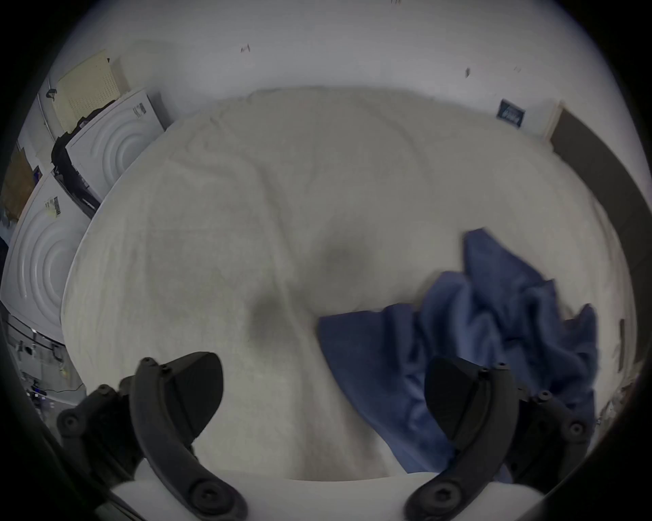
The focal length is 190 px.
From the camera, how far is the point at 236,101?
55.6 centimetres

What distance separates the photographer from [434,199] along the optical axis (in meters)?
0.21

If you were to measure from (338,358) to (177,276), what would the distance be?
199 millimetres

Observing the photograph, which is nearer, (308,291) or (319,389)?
(319,389)

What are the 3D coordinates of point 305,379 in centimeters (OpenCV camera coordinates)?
(-1.7, 9.3, 13.3)

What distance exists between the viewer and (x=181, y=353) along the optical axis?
0.14 meters

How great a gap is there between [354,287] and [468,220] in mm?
171

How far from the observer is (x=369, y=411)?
11.5 cm

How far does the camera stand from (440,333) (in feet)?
0.42

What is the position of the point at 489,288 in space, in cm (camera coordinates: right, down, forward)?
(16.1, 2.7, 14.7)

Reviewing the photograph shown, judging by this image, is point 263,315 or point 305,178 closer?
point 263,315

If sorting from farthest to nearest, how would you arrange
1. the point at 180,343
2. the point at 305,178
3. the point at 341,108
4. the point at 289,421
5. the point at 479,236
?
the point at 341,108
the point at 305,178
the point at 479,236
the point at 180,343
the point at 289,421

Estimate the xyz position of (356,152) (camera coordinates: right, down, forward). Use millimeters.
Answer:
(47, -168, 266)

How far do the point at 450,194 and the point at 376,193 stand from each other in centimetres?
10.7

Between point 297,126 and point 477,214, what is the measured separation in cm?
36.1

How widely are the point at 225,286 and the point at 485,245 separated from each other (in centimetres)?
28.5

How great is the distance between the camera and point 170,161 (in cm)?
33.5

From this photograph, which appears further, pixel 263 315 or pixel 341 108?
pixel 341 108

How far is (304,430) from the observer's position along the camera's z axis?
0.11 metres

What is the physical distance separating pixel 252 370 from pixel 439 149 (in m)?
0.42

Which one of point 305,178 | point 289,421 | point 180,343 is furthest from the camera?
point 305,178

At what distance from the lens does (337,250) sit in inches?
7.24

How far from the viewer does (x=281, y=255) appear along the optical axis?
185 mm
